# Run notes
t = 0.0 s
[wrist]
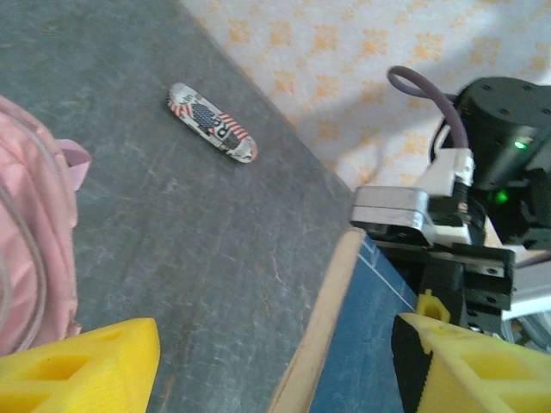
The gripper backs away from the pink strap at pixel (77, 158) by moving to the right.
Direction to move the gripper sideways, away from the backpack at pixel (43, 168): right.
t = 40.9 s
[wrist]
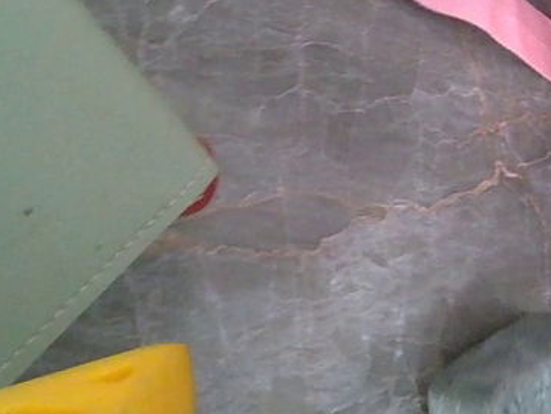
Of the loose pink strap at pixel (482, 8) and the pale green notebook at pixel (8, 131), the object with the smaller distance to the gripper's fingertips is the pale green notebook.
